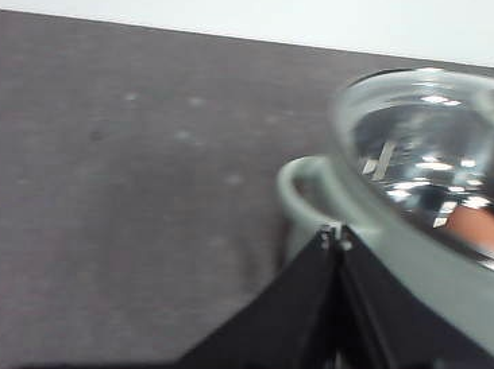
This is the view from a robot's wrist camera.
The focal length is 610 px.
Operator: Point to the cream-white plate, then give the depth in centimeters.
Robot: There isn't a cream-white plate in this view.
Operator: What is the forward (approach-axis) distance from the jaw tips to the steamer at 460,283? A rough figure will do.
Robot: Roughly 13 cm.
